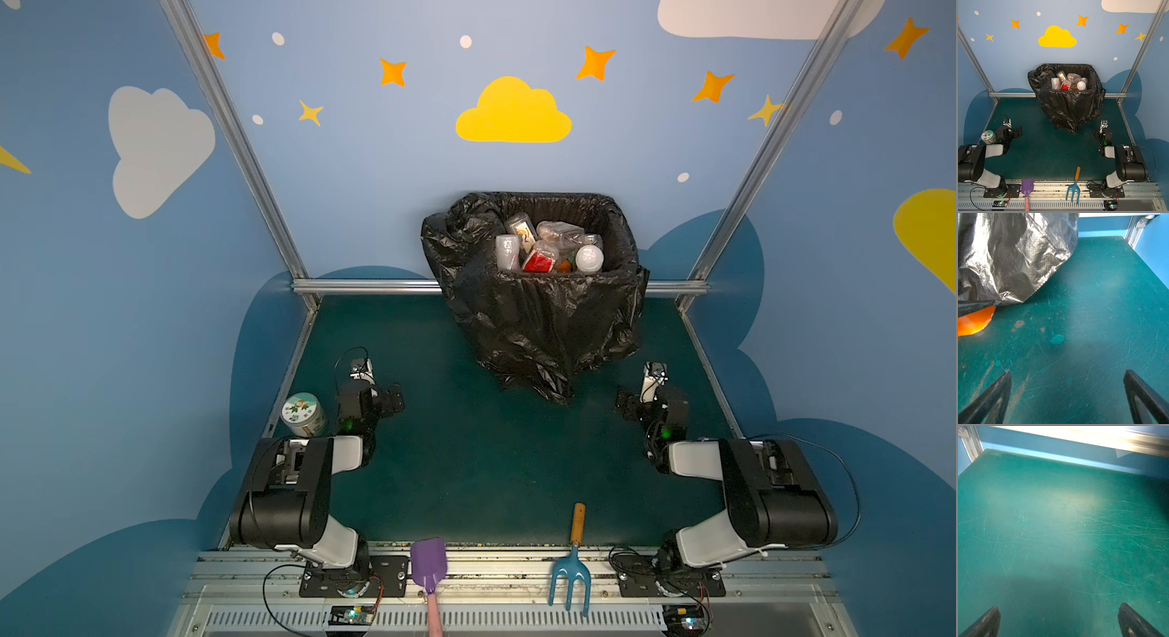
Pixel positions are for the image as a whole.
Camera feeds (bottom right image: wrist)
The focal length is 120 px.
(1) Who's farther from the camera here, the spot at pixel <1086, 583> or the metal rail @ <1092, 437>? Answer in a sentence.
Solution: Of the pair the spot at pixel <1086, 583> and the metal rail @ <1092, 437>, the one farther out is the metal rail @ <1092, 437>.
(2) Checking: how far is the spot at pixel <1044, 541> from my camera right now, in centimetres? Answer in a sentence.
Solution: The spot at pixel <1044, 541> sits 19.2 centimetres from the camera.
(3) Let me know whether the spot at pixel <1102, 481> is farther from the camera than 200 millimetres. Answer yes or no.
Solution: Yes.
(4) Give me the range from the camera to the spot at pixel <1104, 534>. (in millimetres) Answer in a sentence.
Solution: From the lens, the spot at pixel <1104, 534> is about 220 millimetres away.
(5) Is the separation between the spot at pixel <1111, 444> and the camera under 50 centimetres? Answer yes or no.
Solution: Yes.
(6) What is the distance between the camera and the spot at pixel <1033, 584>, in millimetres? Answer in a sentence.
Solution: The estimated depth of the spot at pixel <1033, 584> from the camera is 151 millimetres.
